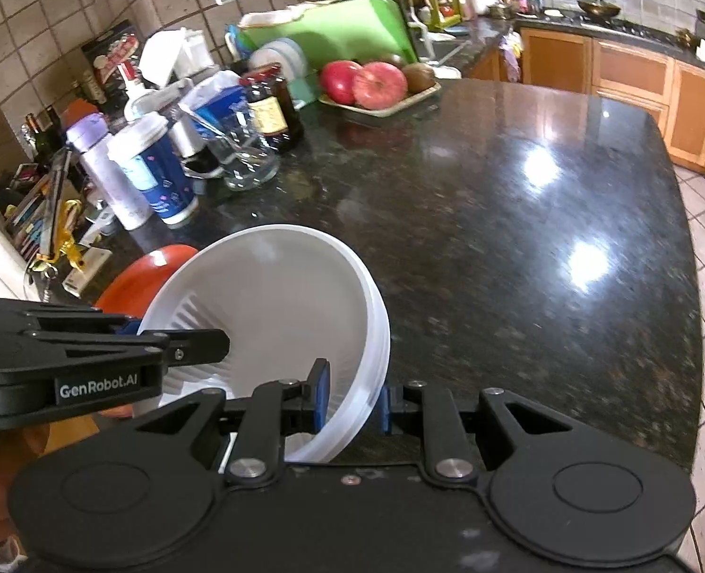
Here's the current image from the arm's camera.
**Question:** I need the actual distance from the surface at 392,299 to the surface at 373,390, not the on-screen one. [cm]
**Answer:** 15.7 cm

**Question:** Tell me how much more distant the surface at 277,79 is than the surface at 261,305. [cm]
**Answer:** 22.7 cm

**Question:** In terms of distance from the camera, by what margin does the surface at 392,299 exceed the surface at 373,390 in cm?
**Answer:** 15.3 cm

**Question:** What's the as-the-crow-flies distance from the surface at 261,305 to the surface at 446,61 in cm?
**Answer:** 126.3 cm

**Question:** Between the surface at 262,191 and the surface at 439,23, what's the distance in cm?
**Answer:** 163.5 cm

**Question:** From the camera, how far is the surface at 439,23 in cm?
**Answer:** 137.9 cm

